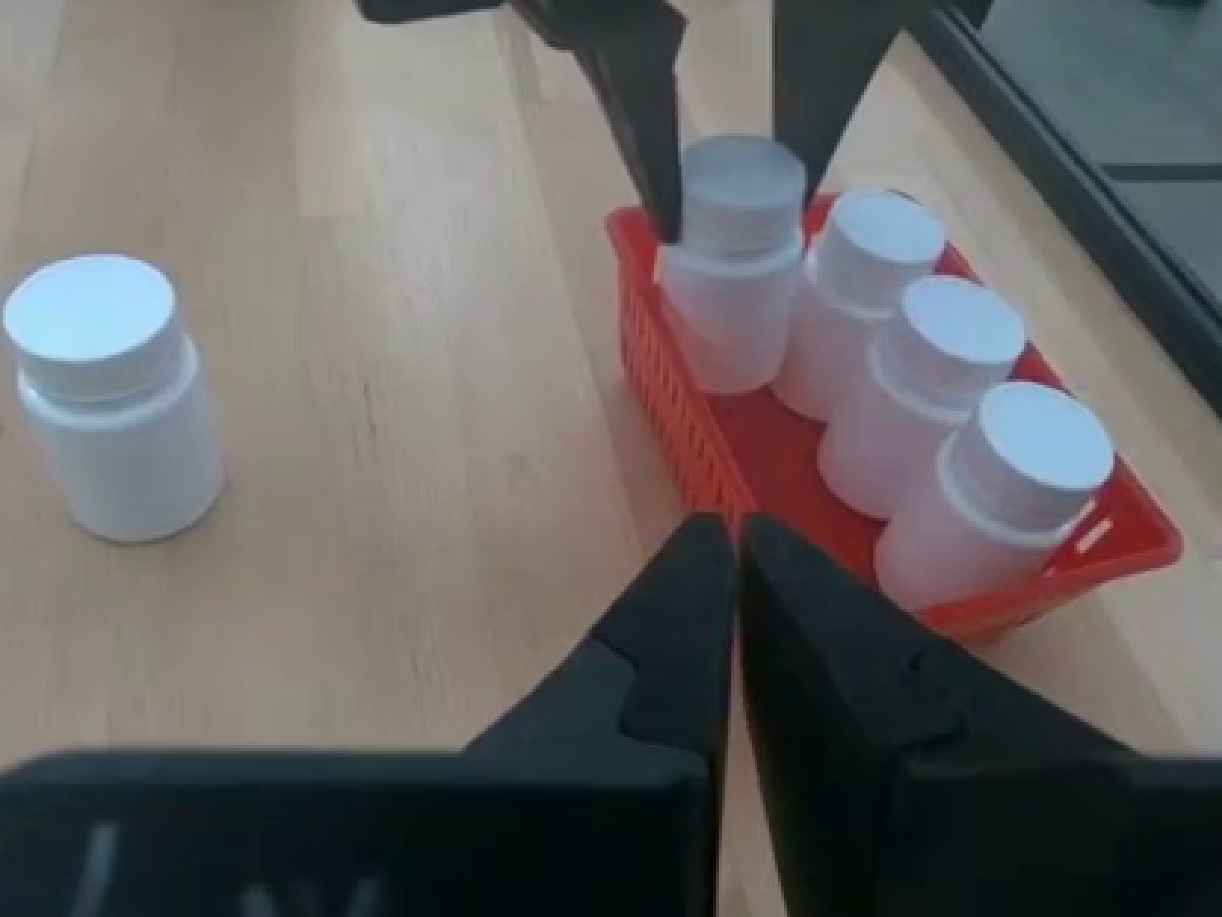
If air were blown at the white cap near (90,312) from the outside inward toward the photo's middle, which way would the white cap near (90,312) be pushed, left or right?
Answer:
right
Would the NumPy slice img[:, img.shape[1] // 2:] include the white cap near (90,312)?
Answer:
no
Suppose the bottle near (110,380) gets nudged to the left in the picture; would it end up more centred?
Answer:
no
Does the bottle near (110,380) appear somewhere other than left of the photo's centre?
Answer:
no
